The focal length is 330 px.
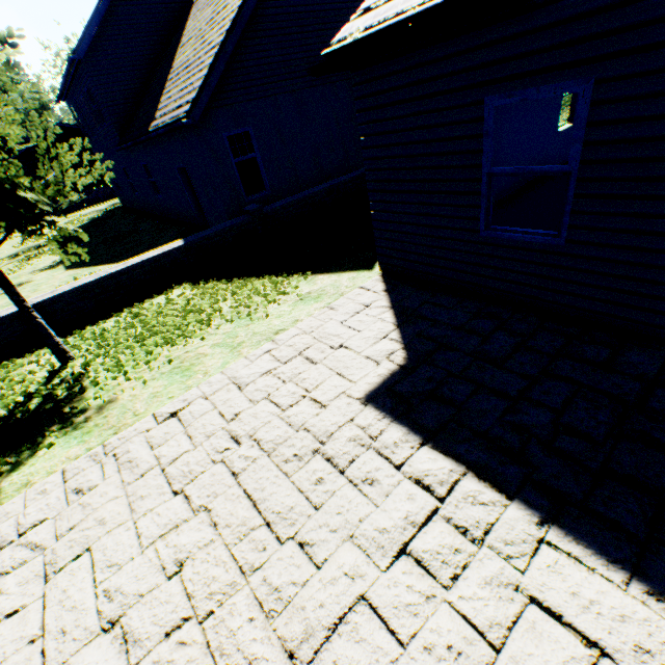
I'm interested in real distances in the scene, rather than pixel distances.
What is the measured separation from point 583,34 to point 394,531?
455 centimetres

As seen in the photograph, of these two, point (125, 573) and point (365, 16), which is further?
point (365, 16)

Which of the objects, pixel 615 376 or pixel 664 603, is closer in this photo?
pixel 664 603

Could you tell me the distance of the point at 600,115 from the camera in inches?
122

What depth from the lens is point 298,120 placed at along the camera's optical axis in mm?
11578

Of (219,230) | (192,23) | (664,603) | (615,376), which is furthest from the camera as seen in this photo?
(192,23)

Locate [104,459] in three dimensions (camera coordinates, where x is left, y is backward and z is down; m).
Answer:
(2.72, -3.97, 1.52)

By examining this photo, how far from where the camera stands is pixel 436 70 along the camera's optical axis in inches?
156

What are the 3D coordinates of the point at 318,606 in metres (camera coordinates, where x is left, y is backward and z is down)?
(0.10, -2.36, 1.94)

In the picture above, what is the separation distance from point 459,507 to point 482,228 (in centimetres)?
351

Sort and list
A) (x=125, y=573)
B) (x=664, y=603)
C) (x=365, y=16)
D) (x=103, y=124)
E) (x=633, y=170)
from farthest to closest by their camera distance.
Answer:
(x=103, y=124)
(x=365, y=16)
(x=633, y=170)
(x=125, y=573)
(x=664, y=603)

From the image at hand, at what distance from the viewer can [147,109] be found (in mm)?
13820

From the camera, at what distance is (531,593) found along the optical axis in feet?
7.13

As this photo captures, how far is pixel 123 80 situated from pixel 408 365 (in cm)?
2021

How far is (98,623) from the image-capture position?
256 cm

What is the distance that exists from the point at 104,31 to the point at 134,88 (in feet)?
7.06

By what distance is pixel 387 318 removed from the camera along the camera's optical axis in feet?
17.0

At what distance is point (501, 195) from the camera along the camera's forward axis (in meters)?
8.28

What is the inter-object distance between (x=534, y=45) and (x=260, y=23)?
10.2 meters

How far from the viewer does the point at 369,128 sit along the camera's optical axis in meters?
5.09

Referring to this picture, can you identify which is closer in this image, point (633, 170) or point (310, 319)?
point (633, 170)

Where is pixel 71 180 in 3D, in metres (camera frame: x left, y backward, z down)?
(4.42, -5.62, -2.57)

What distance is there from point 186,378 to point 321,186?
807cm
